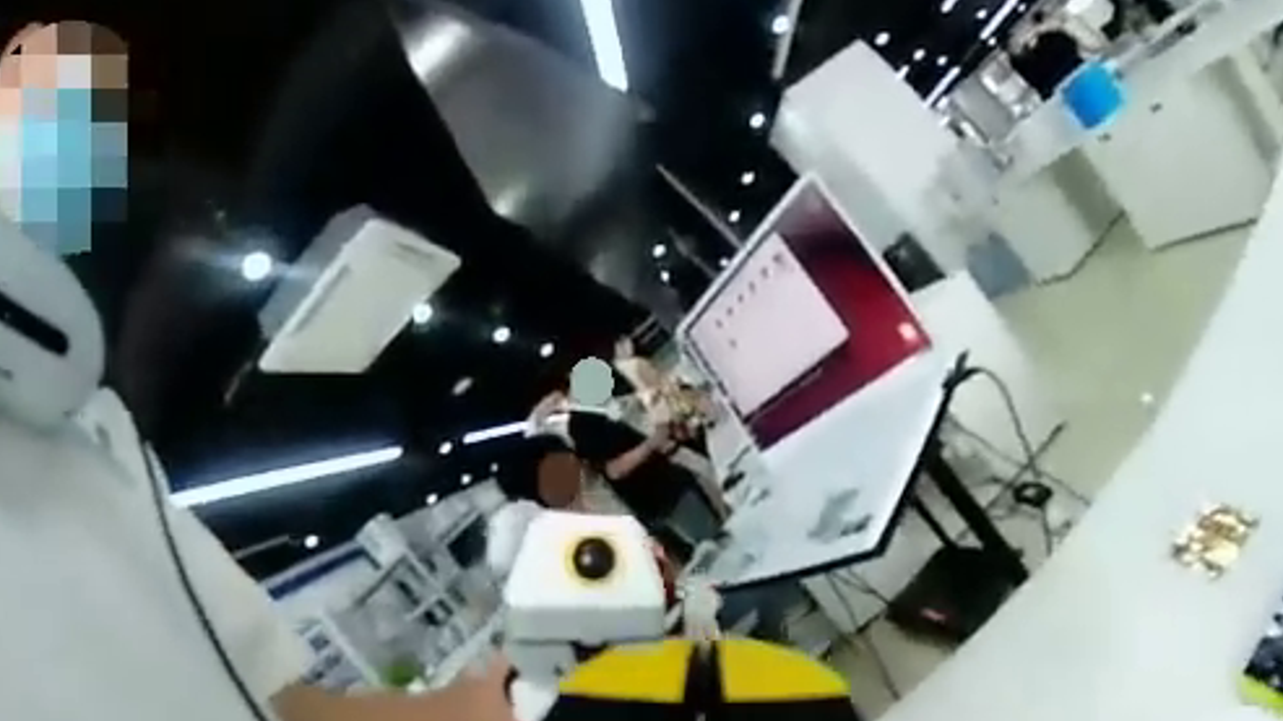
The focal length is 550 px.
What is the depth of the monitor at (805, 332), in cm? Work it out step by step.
Actual size ≈ 22.2 cm
Edge pixels: (743, 250), (851, 393)
Size in the image = √((851 − 743)² + (393 − 250)²) = 179 px
Distance = focal length × actual size ÷ size in the image = 550 × 22.2 ÷ 179 = 68.2 cm
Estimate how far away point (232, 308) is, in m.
2.013
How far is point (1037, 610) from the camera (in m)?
0.381
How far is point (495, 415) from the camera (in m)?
5.716
